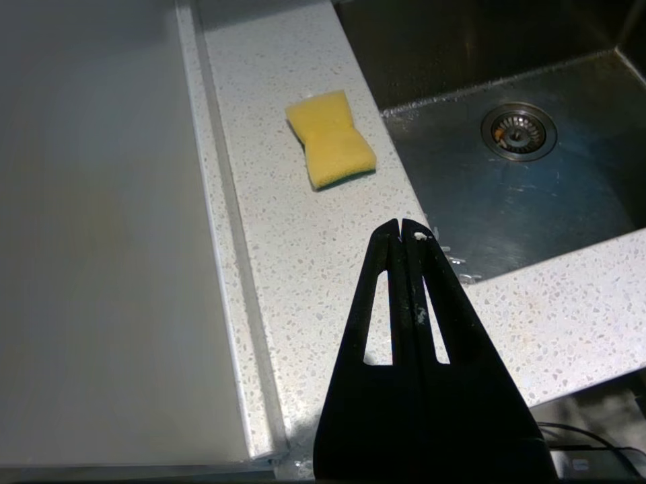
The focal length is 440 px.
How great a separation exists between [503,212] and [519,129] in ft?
0.529

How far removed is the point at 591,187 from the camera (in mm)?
599

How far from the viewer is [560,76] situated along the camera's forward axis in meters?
0.698

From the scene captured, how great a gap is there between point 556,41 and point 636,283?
20.89 inches

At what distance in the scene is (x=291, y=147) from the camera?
0.440 metres

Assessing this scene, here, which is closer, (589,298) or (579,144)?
(589,298)

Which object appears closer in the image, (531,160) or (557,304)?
(557,304)

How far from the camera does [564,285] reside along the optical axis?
0.323 m

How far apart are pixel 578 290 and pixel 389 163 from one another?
0.193 m

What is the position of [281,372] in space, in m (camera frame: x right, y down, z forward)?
(-0.030, 0.099, 0.335)

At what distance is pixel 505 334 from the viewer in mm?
314

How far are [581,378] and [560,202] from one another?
0.382 meters

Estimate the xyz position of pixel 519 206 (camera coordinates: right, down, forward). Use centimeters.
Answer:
(28.8, -5.3, 60.9)

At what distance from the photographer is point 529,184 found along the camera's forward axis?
624 millimetres

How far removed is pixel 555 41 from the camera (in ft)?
2.217

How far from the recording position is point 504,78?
0.715 metres
